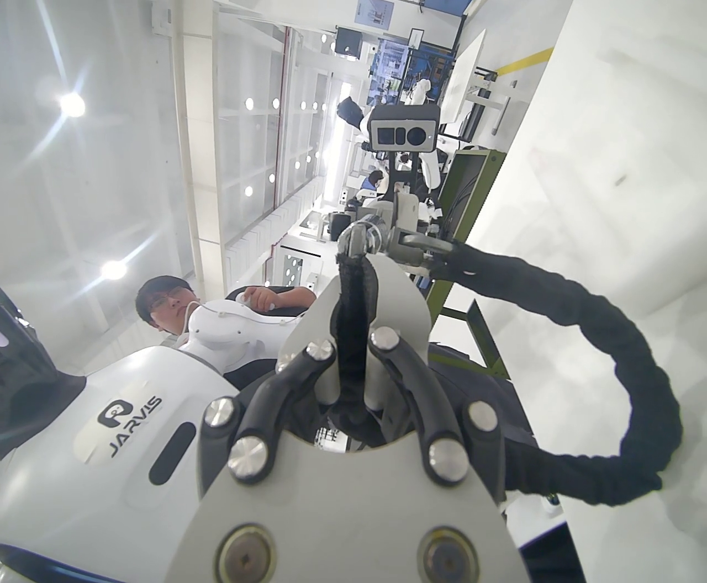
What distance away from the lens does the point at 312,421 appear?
8.4cm

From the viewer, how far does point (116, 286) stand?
3.582m

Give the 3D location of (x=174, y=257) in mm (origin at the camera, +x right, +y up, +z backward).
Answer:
(-3054, 392, -4472)

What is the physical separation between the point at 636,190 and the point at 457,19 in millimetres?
6369

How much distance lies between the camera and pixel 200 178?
4287 mm

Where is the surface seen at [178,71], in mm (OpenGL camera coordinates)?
(-2408, 2905, -3459)

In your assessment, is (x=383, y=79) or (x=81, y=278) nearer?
(x=81, y=278)

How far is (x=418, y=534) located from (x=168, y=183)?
503.3 cm

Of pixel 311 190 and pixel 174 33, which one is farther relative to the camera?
pixel 311 190

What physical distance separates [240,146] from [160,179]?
163.8cm

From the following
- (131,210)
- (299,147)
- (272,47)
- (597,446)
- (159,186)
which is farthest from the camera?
(299,147)

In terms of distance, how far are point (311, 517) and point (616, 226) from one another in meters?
0.331

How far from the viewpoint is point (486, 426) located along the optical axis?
0.065m

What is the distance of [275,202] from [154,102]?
2955 mm

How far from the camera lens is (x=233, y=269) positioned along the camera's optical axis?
5474 millimetres

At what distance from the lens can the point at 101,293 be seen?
3.395 m

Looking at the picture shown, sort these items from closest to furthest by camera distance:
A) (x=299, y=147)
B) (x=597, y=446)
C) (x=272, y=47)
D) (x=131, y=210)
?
(x=597, y=446), (x=131, y=210), (x=272, y=47), (x=299, y=147)

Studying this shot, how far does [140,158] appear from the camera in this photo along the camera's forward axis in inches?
133.68

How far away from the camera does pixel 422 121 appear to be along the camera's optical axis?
0.240 meters

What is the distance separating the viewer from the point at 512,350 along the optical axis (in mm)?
363

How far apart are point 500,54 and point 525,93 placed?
1306 mm

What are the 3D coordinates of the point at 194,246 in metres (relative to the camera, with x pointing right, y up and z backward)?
(-2.860, 0.614, -4.741)

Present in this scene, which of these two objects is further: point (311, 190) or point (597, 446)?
point (311, 190)
